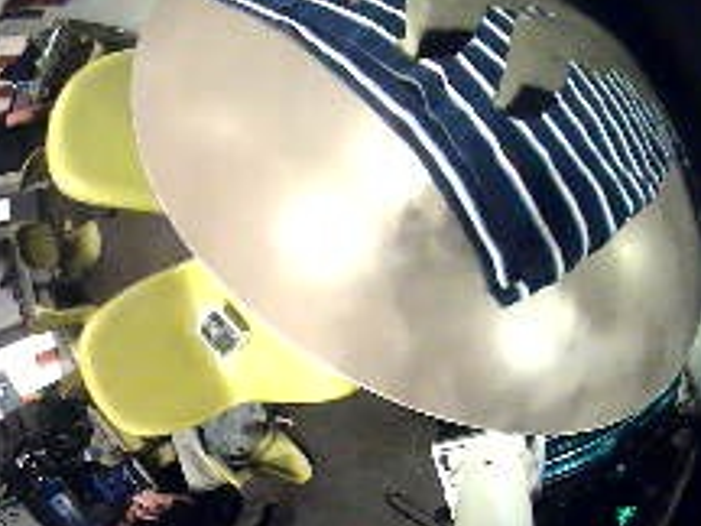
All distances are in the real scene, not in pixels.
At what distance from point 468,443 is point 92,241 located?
2.89m

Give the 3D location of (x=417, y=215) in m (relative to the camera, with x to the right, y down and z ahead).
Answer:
(0.046, -0.032, 0.170)

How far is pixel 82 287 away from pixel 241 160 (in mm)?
3542

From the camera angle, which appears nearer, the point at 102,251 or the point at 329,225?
the point at 329,225

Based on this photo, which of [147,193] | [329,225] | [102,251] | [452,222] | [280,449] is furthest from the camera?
[102,251]

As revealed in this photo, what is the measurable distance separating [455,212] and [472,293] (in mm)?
55

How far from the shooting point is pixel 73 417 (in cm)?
132.1

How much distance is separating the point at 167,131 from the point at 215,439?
126.5 centimetres

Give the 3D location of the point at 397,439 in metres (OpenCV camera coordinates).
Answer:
(0.280, 0.844, 1.014)

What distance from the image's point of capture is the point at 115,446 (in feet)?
1.96

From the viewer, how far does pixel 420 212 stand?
170 mm

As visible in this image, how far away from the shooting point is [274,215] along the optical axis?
19.8cm

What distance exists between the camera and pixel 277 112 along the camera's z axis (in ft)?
0.61

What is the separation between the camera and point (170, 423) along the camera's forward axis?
17.49 inches

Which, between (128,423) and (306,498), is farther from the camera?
(306,498)

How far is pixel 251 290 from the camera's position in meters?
0.21

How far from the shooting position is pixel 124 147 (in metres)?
0.33

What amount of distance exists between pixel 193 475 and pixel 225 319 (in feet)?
3.13

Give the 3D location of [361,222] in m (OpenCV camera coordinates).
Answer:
(0.009, -0.029, 0.181)

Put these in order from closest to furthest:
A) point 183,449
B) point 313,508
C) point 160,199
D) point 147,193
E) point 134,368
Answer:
1. point 160,199
2. point 147,193
3. point 134,368
4. point 183,449
5. point 313,508

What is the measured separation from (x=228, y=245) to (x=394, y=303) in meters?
0.16

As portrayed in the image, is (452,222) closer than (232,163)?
Yes

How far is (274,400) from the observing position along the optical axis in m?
0.61
